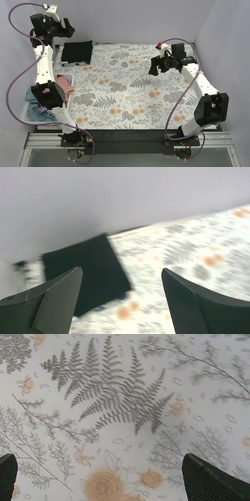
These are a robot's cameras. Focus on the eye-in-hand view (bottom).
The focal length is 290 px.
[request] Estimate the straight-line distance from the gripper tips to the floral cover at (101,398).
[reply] 18.8 cm
